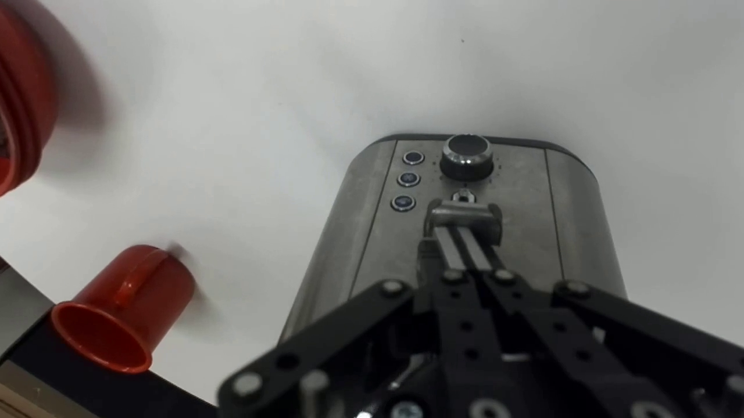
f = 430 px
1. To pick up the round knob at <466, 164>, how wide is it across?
Approx. 2.6cm
